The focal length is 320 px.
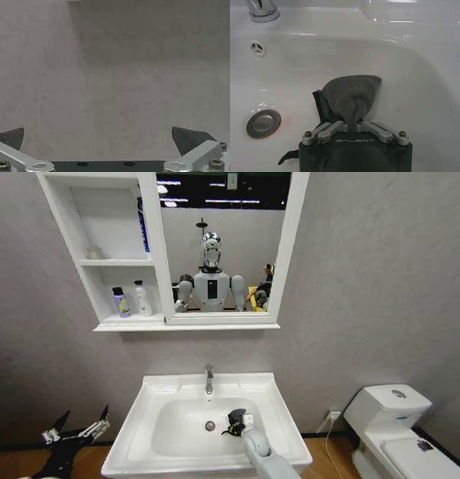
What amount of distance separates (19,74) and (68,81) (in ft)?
0.328

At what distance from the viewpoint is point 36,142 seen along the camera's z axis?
2.050 feet

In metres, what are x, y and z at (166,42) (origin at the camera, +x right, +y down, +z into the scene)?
(0.091, -0.079, 0.565)

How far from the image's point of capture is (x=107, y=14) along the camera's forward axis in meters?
0.565

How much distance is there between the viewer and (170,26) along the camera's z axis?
0.559 m

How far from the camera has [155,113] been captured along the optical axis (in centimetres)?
59.2

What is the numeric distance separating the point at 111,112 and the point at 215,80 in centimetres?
19.4

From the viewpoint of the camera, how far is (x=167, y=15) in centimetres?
55.6

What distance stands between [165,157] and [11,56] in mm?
356

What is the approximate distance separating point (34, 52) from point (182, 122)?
0.306m

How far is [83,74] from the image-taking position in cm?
59.0

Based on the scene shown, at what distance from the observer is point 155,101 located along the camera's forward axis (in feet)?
1.927

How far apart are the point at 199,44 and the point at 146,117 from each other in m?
0.163

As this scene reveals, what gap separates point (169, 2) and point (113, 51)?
13.1cm

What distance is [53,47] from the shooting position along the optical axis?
23.04 inches

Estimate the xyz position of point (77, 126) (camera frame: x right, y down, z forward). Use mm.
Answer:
(-73, 78, 611)

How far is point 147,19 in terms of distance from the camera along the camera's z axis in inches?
22.06

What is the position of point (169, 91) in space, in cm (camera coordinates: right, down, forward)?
(9.8, 0.9, 58.1)
